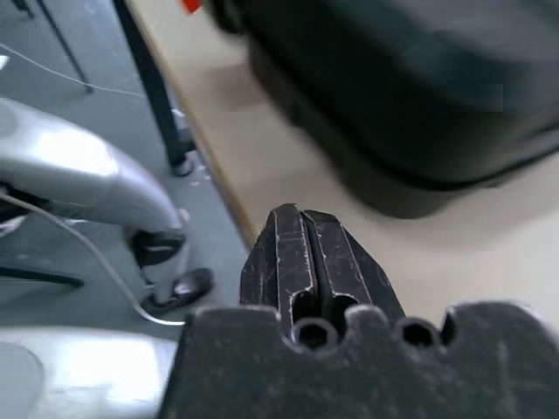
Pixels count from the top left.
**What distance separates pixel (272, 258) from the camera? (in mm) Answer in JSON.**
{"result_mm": 70}

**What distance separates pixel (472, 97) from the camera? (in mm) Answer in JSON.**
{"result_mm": 86}

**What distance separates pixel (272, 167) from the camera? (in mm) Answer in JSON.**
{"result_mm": 154}

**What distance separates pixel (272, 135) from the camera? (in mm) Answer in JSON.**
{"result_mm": 164}

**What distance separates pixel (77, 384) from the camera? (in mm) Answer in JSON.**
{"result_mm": 271}

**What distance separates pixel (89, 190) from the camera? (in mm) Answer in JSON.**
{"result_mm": 385}

